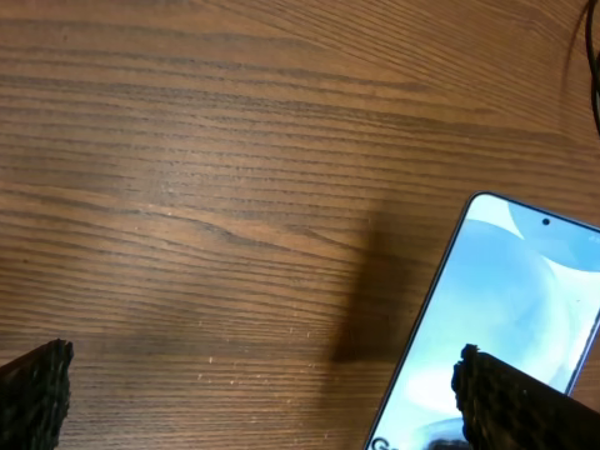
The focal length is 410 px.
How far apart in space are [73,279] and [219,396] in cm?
10.7

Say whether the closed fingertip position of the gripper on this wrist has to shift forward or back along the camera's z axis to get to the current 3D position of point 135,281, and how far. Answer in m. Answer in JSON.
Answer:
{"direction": "forward", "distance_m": 0.119}

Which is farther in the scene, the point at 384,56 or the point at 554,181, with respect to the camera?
the point at 554,181

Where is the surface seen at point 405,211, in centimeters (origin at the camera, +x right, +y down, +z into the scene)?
(7.5, -0.9, 29.9)

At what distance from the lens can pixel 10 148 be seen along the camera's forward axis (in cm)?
18.8

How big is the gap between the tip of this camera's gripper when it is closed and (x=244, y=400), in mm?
166

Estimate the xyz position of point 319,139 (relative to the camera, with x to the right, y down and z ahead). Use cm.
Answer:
(1.2, -5.6, 26.7)

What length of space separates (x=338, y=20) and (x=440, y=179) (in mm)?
137

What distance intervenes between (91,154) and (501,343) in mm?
232

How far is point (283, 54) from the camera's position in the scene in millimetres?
256

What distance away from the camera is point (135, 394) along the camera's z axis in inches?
8.40

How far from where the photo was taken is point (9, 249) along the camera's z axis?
7.36 inches

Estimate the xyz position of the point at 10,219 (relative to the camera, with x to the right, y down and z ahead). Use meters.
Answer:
(-0.142, -0.003, 0.187)

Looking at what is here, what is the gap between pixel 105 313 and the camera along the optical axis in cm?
20.7

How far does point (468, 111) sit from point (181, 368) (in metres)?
0.282

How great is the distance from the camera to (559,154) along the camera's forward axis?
38.2 centimetres

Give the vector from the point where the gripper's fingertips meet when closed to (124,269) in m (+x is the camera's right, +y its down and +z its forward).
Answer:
(-0.086, -0.010, 0.116)

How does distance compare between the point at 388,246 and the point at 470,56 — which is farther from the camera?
the point at 470,56

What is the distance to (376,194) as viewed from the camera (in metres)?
0.288

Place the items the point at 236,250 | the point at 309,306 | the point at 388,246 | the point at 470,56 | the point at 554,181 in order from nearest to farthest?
the point at 236,250 < the point at 309,306 < the point at 388,246 < the point at 470,56 < the point at 554,181

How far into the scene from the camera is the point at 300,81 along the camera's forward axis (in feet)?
0.857

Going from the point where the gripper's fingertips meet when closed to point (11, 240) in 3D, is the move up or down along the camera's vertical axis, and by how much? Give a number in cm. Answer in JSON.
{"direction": "up", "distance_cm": 2.6}

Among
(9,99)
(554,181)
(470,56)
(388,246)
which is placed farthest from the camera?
(554,181)

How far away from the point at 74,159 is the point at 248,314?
0.129 meters

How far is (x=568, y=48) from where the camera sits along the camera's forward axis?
389 mm

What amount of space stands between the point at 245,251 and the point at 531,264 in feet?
0.497

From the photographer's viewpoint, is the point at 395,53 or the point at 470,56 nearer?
the point at 395,53
